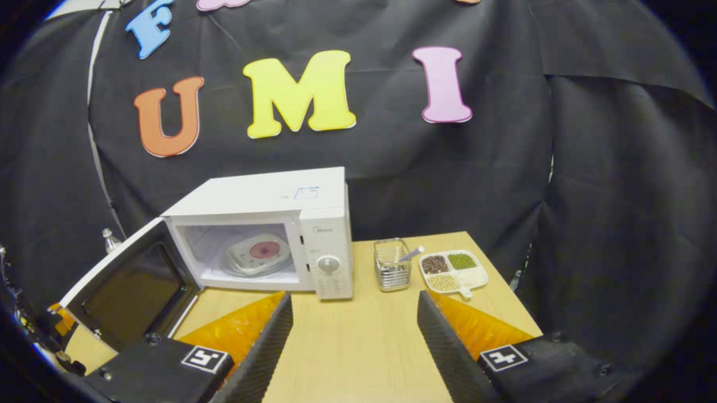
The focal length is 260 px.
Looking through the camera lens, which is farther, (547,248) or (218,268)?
(547,248)

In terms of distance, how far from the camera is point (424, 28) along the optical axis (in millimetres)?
611

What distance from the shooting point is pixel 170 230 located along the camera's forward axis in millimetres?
449

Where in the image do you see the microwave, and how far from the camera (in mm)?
(304, 204), 472 mm

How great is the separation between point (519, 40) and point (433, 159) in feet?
2.144

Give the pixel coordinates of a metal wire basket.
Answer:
(392, 266)

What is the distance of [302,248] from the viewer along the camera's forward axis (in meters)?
0.497

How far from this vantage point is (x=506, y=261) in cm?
95.7

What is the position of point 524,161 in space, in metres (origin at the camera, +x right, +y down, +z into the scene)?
(0.610, -0.164, 0.770)

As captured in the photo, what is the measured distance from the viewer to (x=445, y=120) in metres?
0.731

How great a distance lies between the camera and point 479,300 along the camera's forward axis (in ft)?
1.587

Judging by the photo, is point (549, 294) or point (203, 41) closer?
point (203, 41)

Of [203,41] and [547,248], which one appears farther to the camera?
[547,248]

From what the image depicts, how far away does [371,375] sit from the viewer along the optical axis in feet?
1.108

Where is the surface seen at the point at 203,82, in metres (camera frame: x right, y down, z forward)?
(-0.493, -0.435, 0.609)

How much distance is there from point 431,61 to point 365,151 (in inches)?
15.75

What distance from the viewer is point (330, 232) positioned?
0.446 meters

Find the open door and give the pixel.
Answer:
(134, 295)

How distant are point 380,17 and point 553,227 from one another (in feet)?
3.452

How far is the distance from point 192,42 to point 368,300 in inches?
40.67
